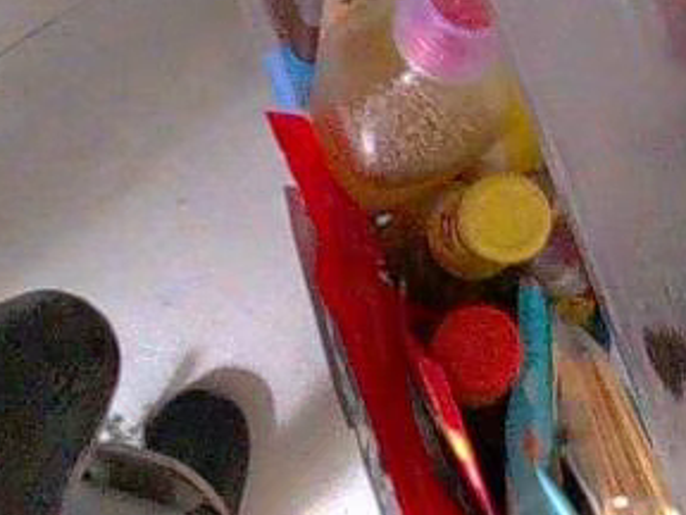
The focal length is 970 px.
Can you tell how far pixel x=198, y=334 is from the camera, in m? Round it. Pixel x=198, y=334 sits about 0.62 m away.
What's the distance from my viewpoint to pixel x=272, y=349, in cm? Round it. It's about 63 cm away.
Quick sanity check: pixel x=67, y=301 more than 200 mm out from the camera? Nope
